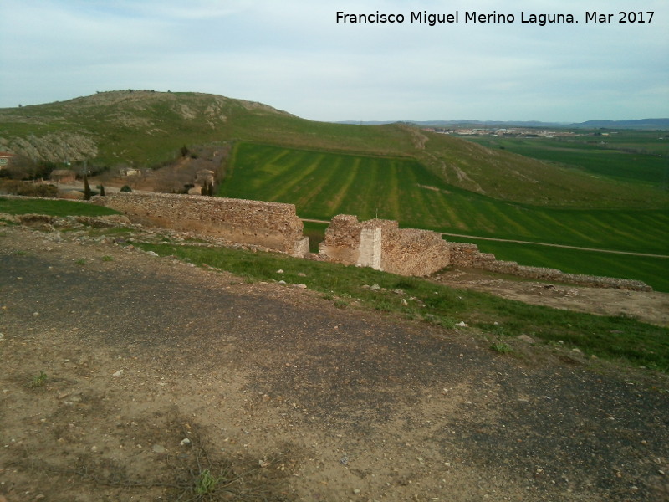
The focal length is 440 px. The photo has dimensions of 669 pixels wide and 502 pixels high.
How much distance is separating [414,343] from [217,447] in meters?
4.60

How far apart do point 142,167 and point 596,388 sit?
61.3m

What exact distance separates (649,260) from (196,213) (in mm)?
35148

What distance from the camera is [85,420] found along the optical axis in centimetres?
564

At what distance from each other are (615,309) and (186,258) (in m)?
16.2

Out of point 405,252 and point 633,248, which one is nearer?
point 405,252

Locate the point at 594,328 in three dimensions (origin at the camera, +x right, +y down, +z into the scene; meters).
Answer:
(7.22, 2.15, 12.25)

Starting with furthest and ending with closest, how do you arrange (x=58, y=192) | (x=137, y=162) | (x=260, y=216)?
1. (x=137, y=162)
2. (x=58, y=192)
3. (x=260, y=216)

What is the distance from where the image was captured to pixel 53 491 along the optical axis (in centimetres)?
450

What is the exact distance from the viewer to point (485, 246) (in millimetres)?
36219

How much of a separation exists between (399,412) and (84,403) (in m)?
4.36

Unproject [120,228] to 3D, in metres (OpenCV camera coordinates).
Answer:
(-8.27, -0.86, 17.05)

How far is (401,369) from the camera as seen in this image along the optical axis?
7656 millimetres

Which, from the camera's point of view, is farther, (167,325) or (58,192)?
(58,192)

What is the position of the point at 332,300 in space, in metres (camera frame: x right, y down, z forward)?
(-0.05, 1.24, 10.99)

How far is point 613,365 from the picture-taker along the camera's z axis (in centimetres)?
880

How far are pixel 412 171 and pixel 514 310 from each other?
60.0 metres

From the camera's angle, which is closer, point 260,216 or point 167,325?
point 167,325

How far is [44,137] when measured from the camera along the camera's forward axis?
65250 mm

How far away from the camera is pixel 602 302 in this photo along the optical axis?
1864 centimetres

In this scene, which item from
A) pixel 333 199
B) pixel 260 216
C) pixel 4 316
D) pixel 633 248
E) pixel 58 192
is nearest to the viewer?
pixel 4 316

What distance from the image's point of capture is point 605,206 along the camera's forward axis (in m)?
61.3

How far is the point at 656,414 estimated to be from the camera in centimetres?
675
